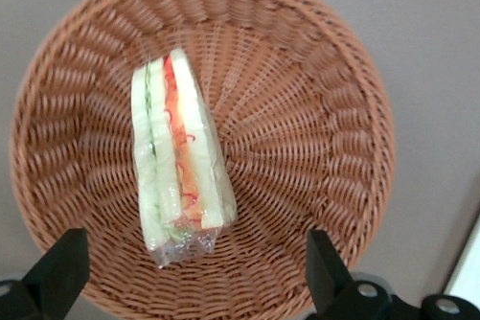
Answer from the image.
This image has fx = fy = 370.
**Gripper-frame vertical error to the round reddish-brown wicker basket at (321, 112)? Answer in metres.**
up: 0.030

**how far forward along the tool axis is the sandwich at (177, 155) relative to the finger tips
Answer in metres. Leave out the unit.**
0.081

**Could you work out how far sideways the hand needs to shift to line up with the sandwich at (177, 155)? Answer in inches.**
left: 0.8

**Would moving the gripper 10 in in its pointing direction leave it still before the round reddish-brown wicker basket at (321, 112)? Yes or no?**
No.

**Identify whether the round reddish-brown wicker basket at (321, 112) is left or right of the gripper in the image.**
right

